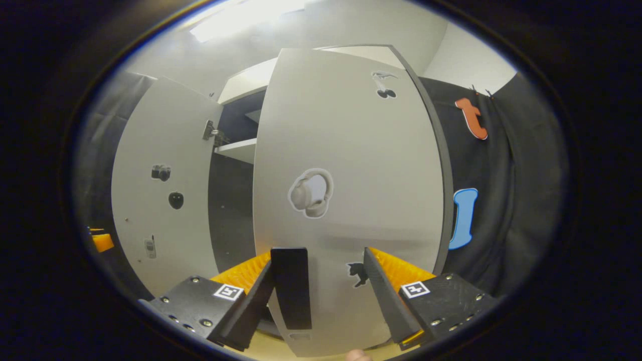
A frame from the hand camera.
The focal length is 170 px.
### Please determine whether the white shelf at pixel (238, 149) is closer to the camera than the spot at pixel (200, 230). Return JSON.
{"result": false}

